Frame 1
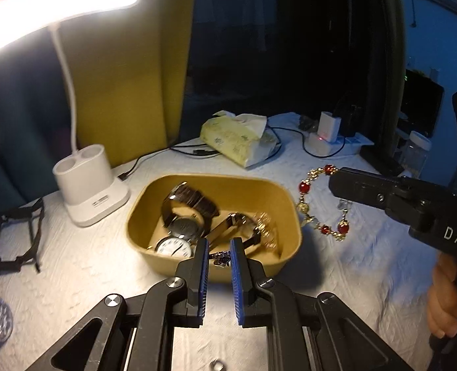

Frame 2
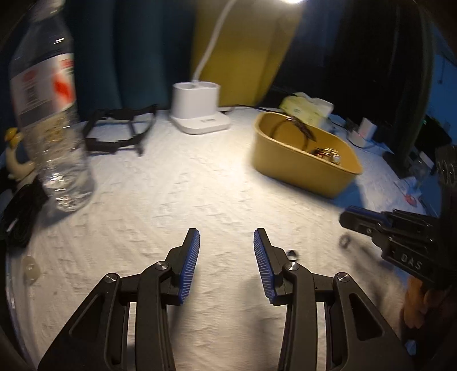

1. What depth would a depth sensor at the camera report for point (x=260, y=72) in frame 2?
I'd say 34.6 cm.
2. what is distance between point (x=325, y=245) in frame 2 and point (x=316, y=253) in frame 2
~1.7 cm
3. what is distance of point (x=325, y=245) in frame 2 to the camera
Roughly 16.1 cm.
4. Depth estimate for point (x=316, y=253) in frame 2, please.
Approximately 15.4 cm.
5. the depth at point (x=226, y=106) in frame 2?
About 40.0 cm from the camera.
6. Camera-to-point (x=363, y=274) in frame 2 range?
I'd say 13.4 cm.
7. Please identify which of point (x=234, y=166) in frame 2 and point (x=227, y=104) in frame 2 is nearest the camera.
Point (x=234, y=166) in frame 2 sits closer.
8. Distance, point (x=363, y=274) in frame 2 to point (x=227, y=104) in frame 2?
Just about 42.6 cm.
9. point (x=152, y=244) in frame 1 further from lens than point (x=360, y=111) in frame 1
nope
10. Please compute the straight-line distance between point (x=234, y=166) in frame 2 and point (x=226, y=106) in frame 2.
That's roughly 23.9 cm.
